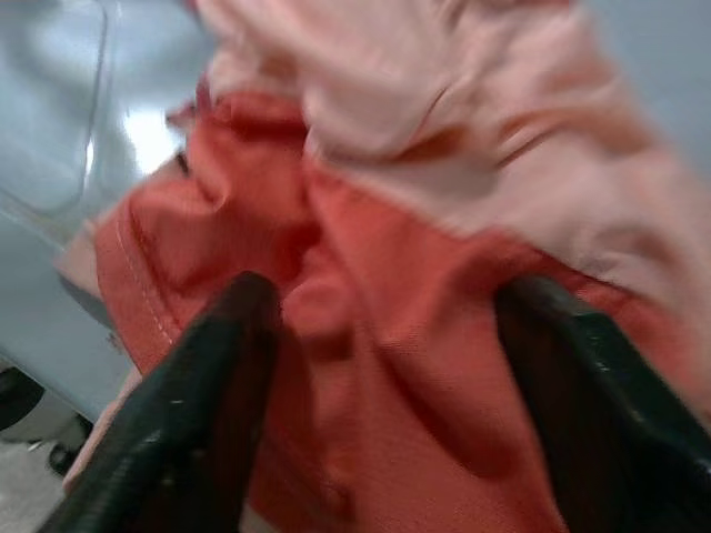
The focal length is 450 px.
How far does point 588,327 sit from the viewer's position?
0.238 feet

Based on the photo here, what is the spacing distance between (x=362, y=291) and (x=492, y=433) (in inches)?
1.58

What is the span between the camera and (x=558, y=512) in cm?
7.7

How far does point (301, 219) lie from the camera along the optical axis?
0.358 feet

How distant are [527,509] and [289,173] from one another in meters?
0.09

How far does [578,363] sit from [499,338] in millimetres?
24

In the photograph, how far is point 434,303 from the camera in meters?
0.09

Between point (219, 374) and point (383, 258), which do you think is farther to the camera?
point (383, 258)

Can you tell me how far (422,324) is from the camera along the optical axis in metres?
0.09

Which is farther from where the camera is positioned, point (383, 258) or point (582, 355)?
point (383, 258)

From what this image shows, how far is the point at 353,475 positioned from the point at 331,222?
0.06m

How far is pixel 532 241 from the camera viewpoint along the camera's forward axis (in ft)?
0.35

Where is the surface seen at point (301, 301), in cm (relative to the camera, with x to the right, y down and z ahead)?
(-1.4, 1.0, 11.4)

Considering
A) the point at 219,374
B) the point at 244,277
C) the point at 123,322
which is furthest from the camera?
the point at 123,322

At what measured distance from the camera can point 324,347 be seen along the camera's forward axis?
4.16 inches

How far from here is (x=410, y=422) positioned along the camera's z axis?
0.09 meters

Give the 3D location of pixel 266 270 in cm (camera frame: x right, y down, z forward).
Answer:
(-2.1, 0.2, 10.4)

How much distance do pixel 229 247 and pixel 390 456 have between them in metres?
0.06

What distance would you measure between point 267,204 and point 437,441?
0.07 m

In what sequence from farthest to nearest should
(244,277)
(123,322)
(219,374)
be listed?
1. (123,322)
2. (244,277)
3. (219,374)

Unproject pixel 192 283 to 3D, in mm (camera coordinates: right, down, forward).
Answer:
(-37, 5, 102)

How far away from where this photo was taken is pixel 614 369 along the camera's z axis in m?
0.07
